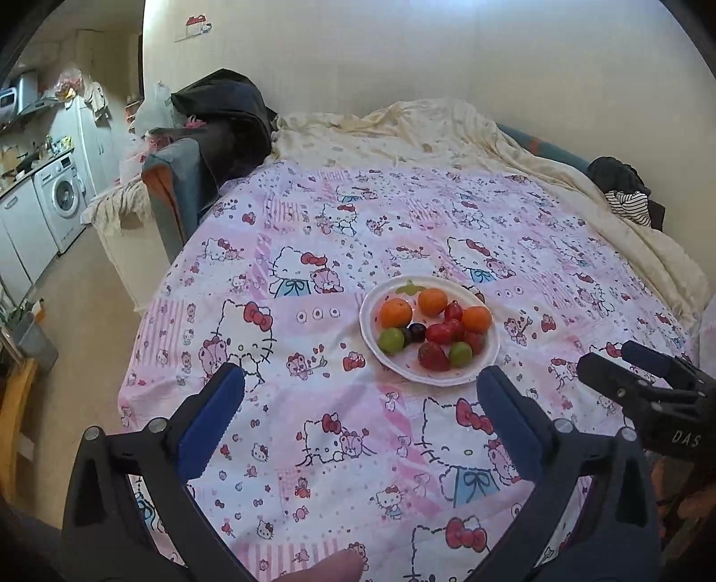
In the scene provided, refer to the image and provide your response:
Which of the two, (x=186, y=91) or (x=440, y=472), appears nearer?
(x=440, y=472)

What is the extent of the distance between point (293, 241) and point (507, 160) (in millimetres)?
1129

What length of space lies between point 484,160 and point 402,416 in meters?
1.18

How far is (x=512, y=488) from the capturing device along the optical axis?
18.8cm

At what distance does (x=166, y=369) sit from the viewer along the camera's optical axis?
0.27 m

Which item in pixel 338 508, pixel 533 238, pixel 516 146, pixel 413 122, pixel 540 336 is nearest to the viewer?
pixel 338 508

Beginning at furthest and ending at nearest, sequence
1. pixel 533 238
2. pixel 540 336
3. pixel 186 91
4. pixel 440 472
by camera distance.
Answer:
1. pixel 186 91
2. pixel 533 238
3. pixel 540 336
4. pixel 440 472

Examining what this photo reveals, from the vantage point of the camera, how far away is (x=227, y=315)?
334 mm

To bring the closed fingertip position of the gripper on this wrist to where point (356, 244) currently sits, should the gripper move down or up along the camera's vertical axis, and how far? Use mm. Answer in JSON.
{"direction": "up", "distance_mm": 116}

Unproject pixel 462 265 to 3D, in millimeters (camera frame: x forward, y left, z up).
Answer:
(481, -187, 40)

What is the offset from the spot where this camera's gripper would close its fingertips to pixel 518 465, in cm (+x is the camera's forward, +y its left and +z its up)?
(-6.7, -5.1, -2.2)

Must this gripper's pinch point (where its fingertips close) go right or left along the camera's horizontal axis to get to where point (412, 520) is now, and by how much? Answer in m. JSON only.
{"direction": "right", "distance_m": 0.045}

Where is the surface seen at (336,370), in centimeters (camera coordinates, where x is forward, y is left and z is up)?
(31.6, 2.7, -9.8)

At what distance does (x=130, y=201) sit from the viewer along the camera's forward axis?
53.7 centimetres

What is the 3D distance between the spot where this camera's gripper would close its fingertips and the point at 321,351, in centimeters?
21.7

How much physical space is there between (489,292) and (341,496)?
37.2 centimetres

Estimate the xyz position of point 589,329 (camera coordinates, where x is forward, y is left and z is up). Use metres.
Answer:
(0.352, -0.399, -0.074)

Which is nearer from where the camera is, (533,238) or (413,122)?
(533,238)

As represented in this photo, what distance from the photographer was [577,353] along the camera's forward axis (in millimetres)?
326

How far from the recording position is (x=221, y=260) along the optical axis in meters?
0.40

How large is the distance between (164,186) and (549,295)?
0.73 metres

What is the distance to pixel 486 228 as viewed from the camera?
1.927ft

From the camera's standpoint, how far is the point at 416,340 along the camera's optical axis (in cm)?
36.0

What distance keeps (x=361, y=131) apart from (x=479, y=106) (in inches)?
33.15

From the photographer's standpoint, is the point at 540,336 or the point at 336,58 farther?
the point at 336,58

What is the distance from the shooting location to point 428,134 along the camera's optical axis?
126.2cm

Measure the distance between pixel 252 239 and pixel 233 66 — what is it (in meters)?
1.37
